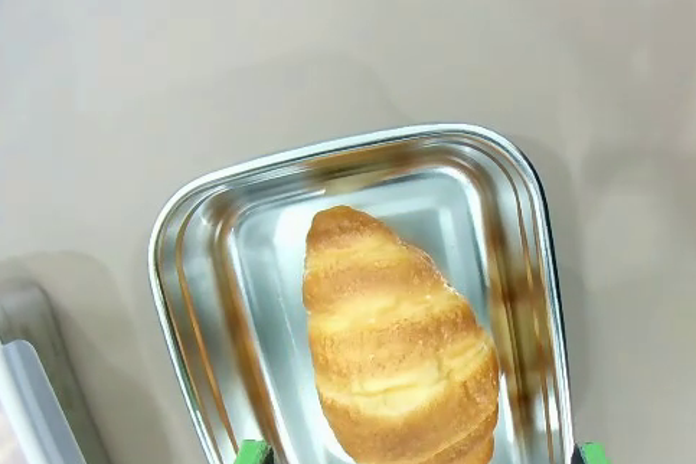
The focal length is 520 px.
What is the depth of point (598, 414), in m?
0.235
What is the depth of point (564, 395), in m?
0.171
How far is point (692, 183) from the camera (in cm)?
21.0
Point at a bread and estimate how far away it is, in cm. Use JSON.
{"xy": [402, 353], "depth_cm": 17.3}
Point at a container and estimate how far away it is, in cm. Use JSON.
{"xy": [457, 190], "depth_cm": 20.1}
